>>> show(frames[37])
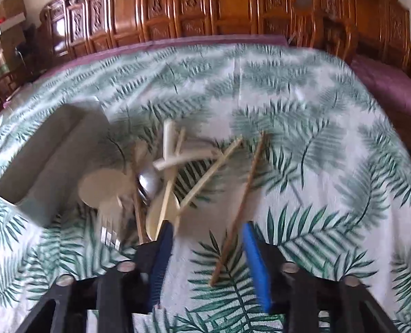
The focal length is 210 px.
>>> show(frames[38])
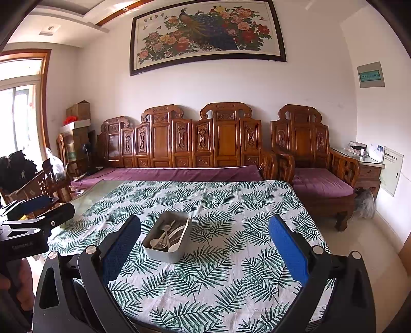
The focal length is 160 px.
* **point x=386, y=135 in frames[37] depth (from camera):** 0.26 metres.
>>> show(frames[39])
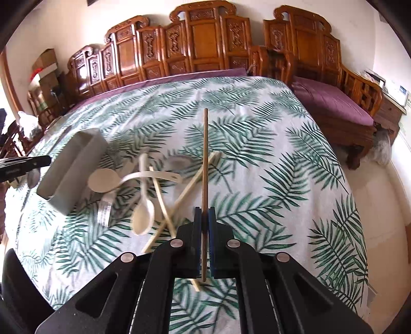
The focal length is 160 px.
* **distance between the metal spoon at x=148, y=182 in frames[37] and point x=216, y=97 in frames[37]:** 0.20 metres.
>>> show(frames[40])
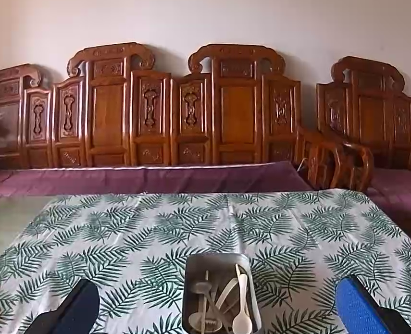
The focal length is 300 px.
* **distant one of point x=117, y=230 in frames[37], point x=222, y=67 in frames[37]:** Point x=222, y=67 in frames[37].
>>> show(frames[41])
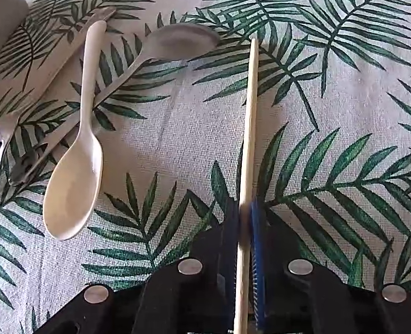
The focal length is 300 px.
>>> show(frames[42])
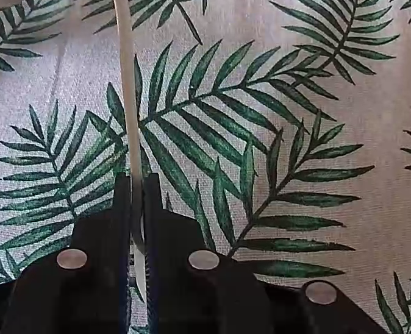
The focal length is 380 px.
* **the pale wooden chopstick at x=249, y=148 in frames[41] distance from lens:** 0.14 metres.
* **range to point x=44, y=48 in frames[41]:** 0.21 metres.
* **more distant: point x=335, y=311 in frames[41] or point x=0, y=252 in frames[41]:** Point x=0, y=252 in frames[41].
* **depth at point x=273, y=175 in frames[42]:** 0.17 metres.
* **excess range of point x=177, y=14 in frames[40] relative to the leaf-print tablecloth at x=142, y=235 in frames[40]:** 0.75 metres.
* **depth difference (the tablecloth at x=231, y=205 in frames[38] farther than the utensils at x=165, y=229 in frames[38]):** 0.17 metres.
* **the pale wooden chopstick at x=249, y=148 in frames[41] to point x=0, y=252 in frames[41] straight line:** 0.15 metres.
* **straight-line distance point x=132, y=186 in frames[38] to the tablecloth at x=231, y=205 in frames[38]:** 0.64 metres.
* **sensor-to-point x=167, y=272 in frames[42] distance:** 0.09 metres.
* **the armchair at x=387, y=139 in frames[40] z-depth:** 1.54 metres.
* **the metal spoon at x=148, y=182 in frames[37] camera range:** 0.22 metres.
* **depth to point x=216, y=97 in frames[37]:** 0.35 metres.
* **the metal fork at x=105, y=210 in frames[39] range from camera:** 0.20 metres.
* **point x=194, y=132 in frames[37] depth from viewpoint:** 0.29 metres.
